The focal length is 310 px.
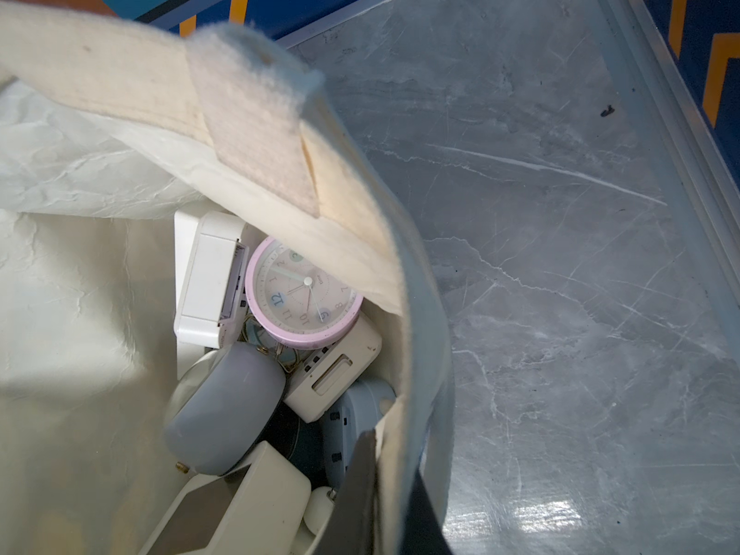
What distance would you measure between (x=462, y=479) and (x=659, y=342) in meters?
0.209

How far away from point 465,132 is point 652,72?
0.203 meters

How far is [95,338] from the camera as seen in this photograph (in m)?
0.239

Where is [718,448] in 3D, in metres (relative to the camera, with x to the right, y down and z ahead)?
(0.280, 0.128, 0.237)

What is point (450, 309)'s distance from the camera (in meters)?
0.316

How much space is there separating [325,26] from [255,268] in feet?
1.237

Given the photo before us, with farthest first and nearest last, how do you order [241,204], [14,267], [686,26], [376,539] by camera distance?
[686,26], [14,267], [241,204], [376,539]

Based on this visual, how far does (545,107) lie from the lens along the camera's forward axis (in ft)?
1.040

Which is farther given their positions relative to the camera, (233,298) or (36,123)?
(233,298)

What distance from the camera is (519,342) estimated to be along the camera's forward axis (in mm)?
292

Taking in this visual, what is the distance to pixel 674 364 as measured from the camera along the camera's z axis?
254 mm

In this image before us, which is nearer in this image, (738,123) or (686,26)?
(738,123)

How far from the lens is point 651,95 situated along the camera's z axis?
304mm

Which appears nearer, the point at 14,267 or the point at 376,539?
the point at 376,539

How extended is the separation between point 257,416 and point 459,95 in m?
0.358

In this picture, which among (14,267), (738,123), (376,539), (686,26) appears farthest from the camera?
(686,26)

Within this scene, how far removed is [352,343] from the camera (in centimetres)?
24.0

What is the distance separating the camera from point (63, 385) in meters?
0.227

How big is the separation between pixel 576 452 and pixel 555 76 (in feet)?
1.137

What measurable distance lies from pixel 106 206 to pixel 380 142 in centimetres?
26.6

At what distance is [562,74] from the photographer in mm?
317

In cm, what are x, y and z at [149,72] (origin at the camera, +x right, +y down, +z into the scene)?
(-5.5, -4.8, 8.0)

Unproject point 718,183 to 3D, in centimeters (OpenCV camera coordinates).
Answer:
(34.6, -8.6, 29.1)
